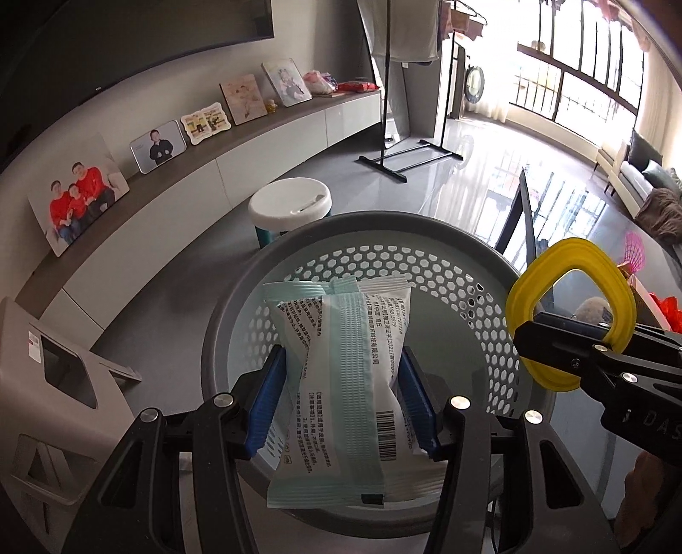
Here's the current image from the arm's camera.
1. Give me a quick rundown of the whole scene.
A black gripper with blue pads is holding a pale green and white packet over a grey perforated basket in a living room. A long low cabinet with framed photos runs along the left wall, with stools near it. There's a clothes rack and bright windows at the back, and a sofa on the right.
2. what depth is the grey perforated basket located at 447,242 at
Approximately 0.235 meters.
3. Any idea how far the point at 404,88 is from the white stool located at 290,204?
It comes to 1.439 meters.
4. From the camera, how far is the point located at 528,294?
Close to 0.116 meters.
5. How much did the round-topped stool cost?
Can't tell from the photo.
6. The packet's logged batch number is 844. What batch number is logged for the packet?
The packet's logged batch number is 844.
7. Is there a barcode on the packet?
Yes, there is.
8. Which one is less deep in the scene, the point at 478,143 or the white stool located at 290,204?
The white stool located at 290,204 sits closer.
